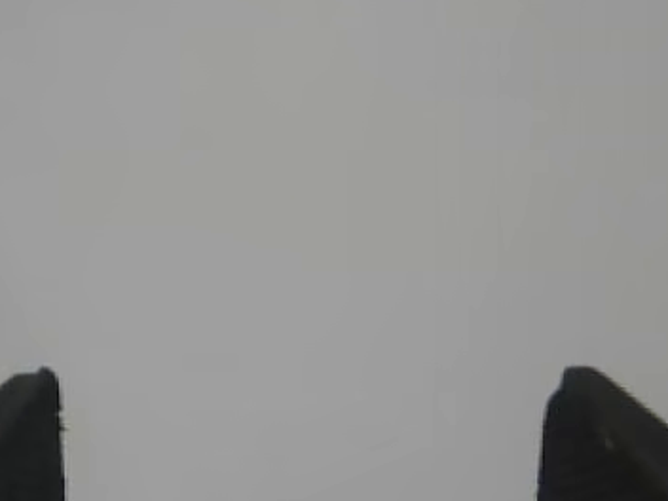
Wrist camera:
Depth of the spot at pixel (393,126) from the viewer? Tell me briefly.
The spot at pixel (393,126) sits about 448mm away.

The spot at pixel (236,327) is how far from the camera? Tell me briefly.
Roughly 455mm.

Is the spot at pixel (500,315) more than 790mm from where the picture was taken?
no

The spot at pixel (274,363) — depth? Tell me briefly.
That's 455mm.

Length of the straight line joining the spot at pixel (245,84) and the spot at pixel (500,315)? Tell me briefly.
~166mm

